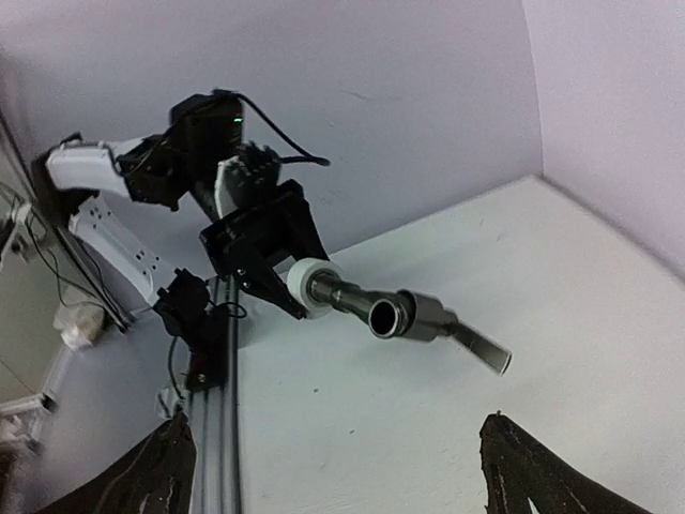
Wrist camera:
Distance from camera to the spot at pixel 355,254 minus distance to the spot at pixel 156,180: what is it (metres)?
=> 0.386 m
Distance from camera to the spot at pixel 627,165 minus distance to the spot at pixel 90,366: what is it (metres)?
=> -0.199 m
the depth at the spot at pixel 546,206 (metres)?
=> 0.653 m
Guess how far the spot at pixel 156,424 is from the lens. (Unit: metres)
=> 0.518 m
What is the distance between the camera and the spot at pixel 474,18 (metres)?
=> 0.579 m
